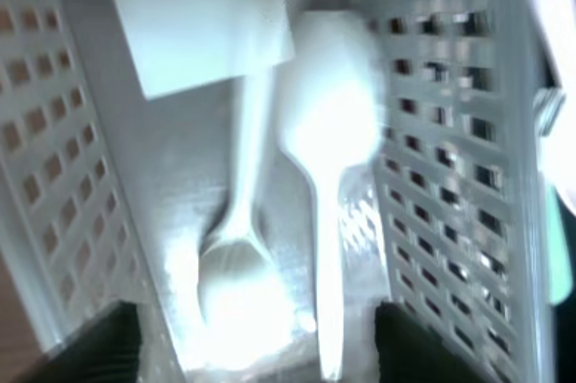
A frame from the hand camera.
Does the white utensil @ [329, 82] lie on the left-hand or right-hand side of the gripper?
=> Right, I think.
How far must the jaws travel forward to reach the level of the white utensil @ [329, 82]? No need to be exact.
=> Close to 11 centimetres.
